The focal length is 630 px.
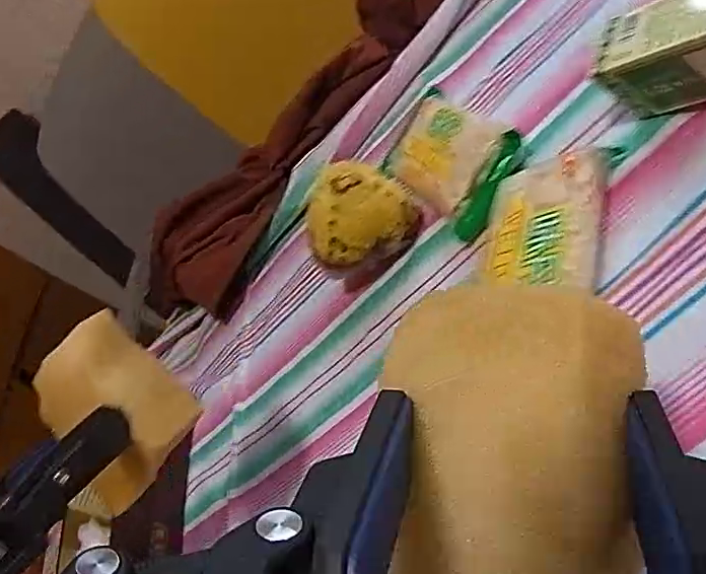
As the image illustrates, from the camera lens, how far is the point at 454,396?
0.112 meters

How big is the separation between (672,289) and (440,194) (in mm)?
136

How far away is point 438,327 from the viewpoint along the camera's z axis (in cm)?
12.3

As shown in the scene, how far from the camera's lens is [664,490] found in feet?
0.265

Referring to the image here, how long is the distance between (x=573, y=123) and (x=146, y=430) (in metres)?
0.221

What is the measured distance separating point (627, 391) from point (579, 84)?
19.6cm

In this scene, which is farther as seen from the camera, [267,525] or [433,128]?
[433,128]

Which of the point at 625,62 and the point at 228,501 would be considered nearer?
the point at 625,62

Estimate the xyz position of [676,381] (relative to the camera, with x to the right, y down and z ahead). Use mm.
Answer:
(90, 29, 158)

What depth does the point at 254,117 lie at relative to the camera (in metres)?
1.053

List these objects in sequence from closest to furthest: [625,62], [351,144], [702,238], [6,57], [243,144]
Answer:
1. [702,238]
2. [625,62]
3. [351,144]
4. [243,144]
5. [6,57]

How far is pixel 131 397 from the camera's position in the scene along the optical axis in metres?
0.237

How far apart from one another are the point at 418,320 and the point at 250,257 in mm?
380

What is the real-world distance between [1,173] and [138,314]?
0.537 metres

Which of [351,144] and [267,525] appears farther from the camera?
[351,144]

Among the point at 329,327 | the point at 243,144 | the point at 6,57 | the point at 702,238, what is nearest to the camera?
the point at 702,238

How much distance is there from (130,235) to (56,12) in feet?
1.765

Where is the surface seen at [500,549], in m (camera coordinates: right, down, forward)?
(0.024, 0.046, 0.100)

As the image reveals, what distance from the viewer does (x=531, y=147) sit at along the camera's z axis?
27.1 centimetres

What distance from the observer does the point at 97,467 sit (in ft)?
0.703

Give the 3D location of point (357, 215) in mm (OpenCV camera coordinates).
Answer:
(2, -35, 308)

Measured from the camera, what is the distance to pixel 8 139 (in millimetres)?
1287

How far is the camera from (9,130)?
1289mm
